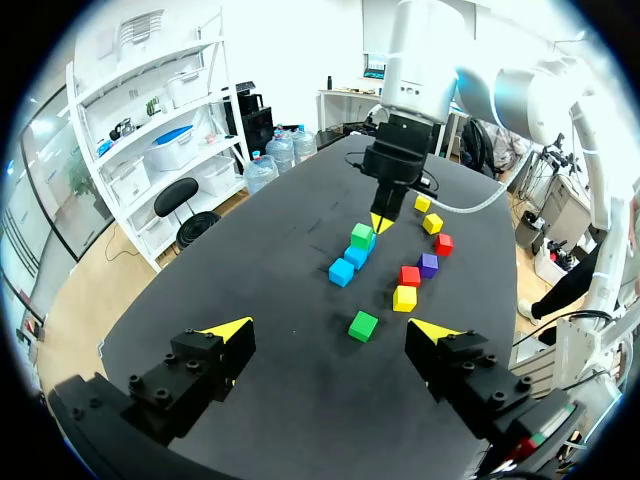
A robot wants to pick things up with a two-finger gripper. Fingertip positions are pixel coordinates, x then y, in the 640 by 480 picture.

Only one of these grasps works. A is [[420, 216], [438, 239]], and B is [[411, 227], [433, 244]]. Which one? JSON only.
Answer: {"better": "A", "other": "misses"}

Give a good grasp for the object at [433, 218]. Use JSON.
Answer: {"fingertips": [[419, 220], [441, 235]]}

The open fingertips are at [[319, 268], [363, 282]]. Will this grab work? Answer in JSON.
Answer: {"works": true}

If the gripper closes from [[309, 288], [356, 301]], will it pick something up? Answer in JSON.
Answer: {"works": false, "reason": "misses"}

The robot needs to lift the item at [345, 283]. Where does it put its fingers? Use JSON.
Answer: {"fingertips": [[328, 265], [354, 287]]}

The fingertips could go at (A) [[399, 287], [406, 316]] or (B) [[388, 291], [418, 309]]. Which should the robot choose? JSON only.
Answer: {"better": "B", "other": "blocked"}

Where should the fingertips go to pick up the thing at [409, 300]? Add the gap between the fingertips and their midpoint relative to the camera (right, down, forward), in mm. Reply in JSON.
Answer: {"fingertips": [[386, 300], [417, 303]], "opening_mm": 53, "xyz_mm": [116, 91, 313]}

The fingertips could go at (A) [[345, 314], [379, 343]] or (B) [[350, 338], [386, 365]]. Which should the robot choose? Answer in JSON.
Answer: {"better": "A", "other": "finger_hits_object"}

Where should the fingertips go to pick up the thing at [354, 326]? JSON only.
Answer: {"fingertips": [[346, 321], [377, 337]]}

